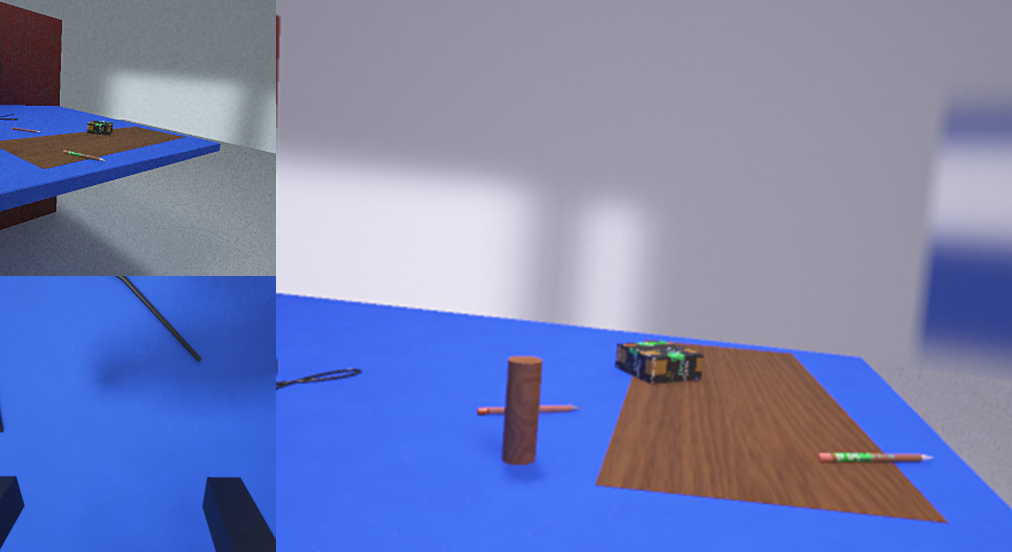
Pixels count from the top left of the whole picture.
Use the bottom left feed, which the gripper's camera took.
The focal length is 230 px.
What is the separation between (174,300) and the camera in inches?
6.08

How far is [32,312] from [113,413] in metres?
0.09

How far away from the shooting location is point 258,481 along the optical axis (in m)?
0.23

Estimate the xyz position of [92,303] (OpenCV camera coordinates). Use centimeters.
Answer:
(-3.0, -7.3, 15.4)

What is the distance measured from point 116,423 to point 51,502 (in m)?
0.11

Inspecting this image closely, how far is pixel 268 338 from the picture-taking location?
0.17 metres

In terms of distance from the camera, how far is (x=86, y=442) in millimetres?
202

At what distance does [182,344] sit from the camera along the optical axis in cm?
16.7

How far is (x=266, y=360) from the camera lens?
174mm

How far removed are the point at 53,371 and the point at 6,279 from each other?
0.06 meters

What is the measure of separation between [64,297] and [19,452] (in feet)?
0.44

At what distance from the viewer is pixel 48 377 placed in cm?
17.6

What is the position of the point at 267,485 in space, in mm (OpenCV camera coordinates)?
(127, 70, 229)

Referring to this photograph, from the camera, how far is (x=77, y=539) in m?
0.26

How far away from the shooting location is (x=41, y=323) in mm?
159

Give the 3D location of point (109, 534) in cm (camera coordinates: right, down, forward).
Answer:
(-3.1, 13.2, 25.6)

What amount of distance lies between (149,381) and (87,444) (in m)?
0.08
